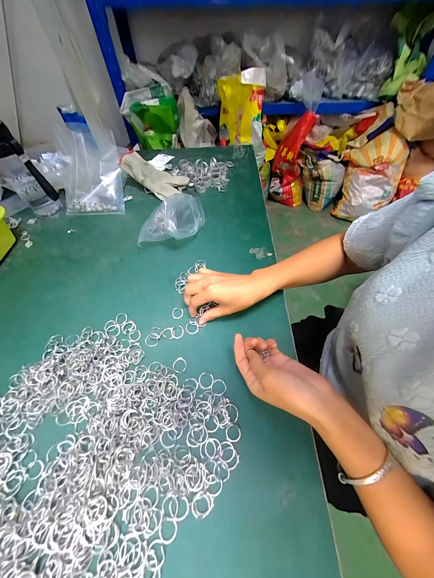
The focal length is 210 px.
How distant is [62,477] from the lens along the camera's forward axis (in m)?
0.241

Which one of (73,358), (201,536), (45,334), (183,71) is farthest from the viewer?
(183,71)

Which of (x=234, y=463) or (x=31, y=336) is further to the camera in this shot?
(x=31, y=336)

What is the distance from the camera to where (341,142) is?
145.8cm

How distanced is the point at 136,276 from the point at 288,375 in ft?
1.059

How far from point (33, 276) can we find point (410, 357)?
595mm

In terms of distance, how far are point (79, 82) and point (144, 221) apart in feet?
1.225

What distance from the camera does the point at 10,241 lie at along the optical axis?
17.97 inches

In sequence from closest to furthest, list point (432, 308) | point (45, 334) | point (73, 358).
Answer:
point (432, 308) < point (73, 358) < point (45, 334)

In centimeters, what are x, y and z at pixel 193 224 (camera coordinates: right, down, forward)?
(-5.1, -14.2, 45.8)

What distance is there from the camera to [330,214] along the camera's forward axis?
157.0 centimetres

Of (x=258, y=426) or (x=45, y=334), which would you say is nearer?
(x=258, y=426)

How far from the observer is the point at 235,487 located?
239mm

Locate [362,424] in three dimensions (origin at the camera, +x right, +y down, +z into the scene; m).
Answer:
(0.154, 0.144, 0.220)

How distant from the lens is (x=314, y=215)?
1623 millimetres

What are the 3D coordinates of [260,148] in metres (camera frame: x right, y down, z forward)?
(0.286, -0.925, 1.369)

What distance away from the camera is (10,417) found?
281 mm

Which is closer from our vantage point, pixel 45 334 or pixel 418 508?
pixel 418 508

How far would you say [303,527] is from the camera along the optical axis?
8.66 inches

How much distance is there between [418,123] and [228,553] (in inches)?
72.99

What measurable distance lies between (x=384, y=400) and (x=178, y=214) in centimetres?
45.0

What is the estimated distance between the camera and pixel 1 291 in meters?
0.394

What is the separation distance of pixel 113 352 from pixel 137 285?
0.433 feet
